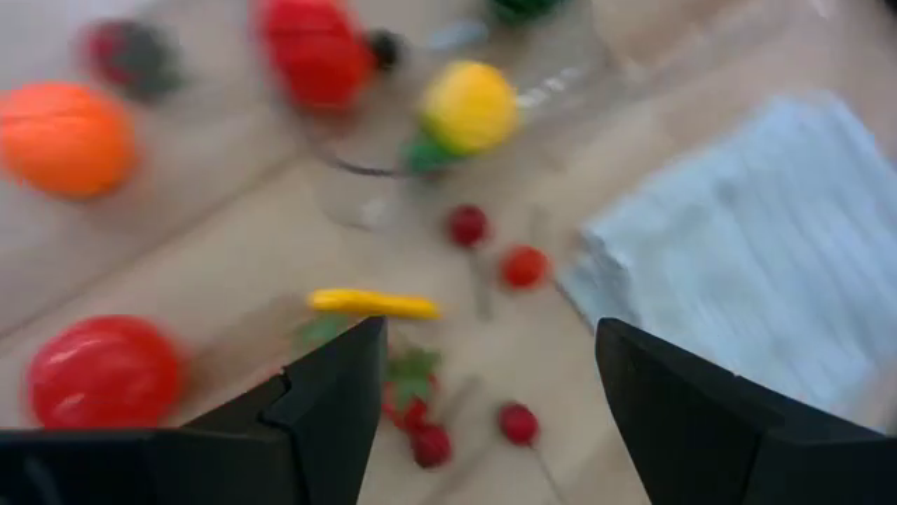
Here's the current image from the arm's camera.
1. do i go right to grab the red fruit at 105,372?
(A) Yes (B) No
(B)
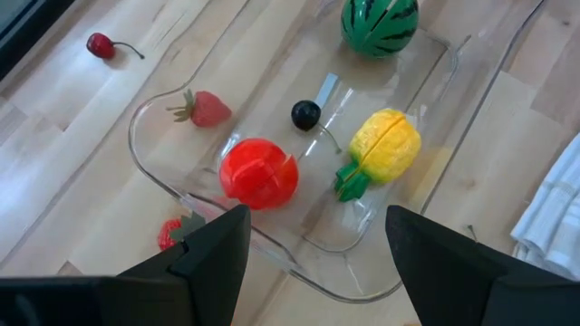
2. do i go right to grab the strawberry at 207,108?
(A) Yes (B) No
(B)
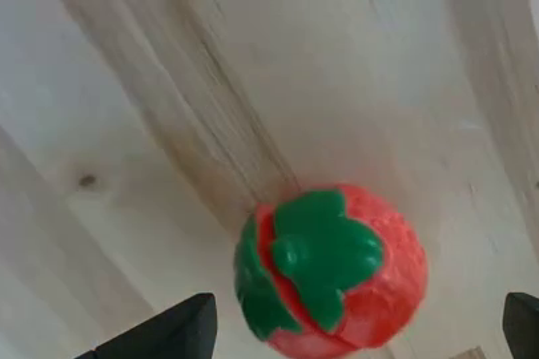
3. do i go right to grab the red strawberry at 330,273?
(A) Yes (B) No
(B)
